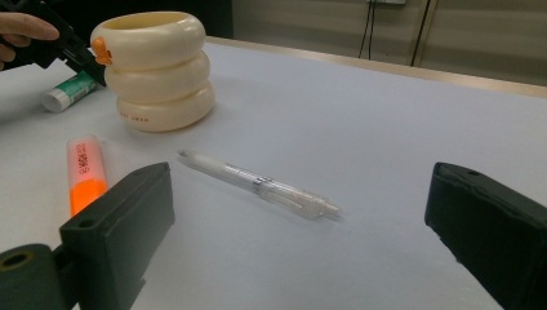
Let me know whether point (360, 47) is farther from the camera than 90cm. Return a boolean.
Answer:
True
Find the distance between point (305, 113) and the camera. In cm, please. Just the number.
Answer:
30.6
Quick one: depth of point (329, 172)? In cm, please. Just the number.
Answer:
22.7
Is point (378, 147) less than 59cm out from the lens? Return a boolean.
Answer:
True
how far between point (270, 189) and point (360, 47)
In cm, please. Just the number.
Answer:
140.8
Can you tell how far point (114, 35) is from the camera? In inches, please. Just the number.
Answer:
8.9
